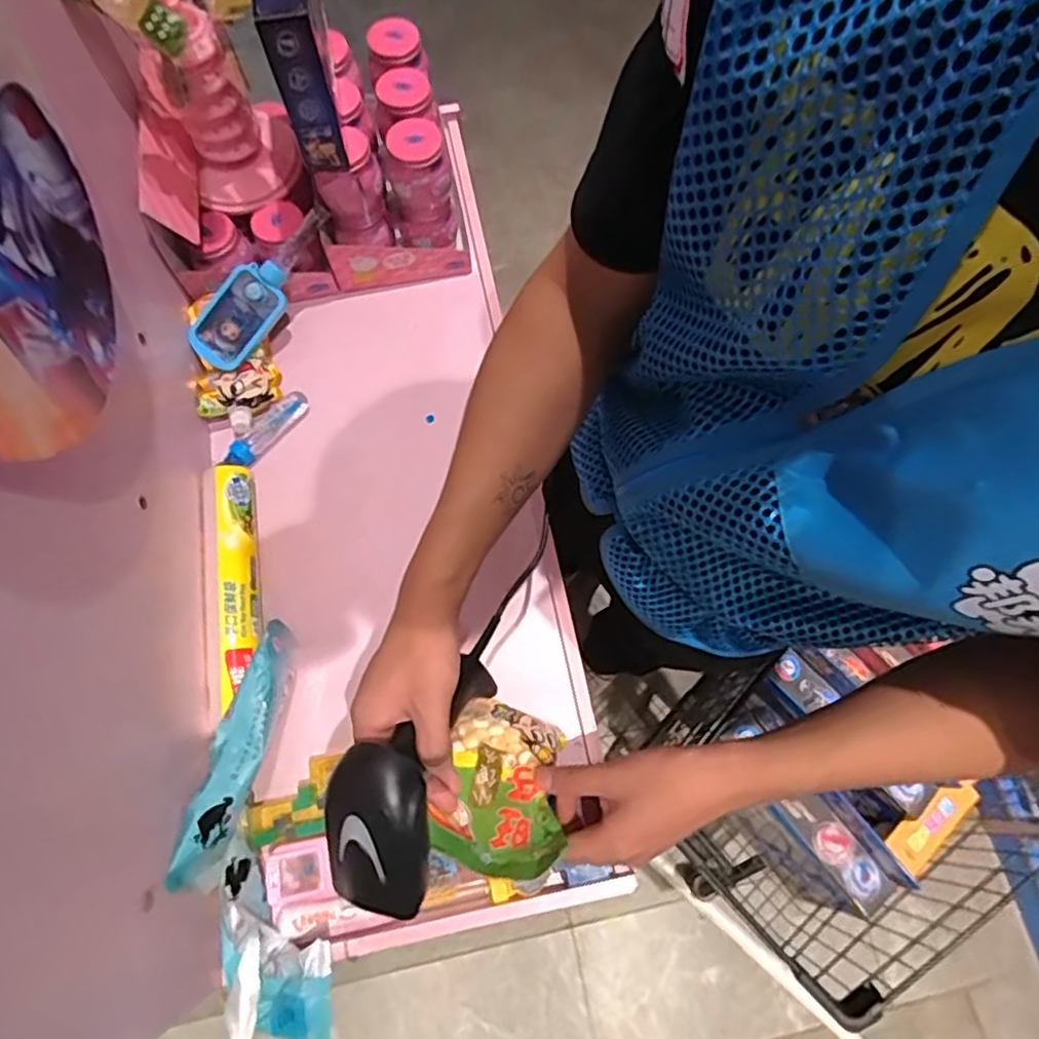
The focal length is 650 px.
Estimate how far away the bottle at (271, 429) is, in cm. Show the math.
Opposite edges: (224, 464), (300, 392)
Real size: about 11.0 cm
Size in pixels = sqrt((300 - 224)^2 + (464 - 392)^2) = 105 px
Distance from the camera = focal length * real size / size in pixels = 650 * 11.0 / 105 = 68.1 cm
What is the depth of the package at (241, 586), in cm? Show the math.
Opposite edges: (225, 462), (233, 698)
Real size: about 22.3 cm
Size in pixels = sqrt((233 - 225)^2 + (698 - 462)^2) = 236 px
Distance from the camera = focal length * real size / size in pixels = 650 * 22.3 / 236 = 61.4 cm
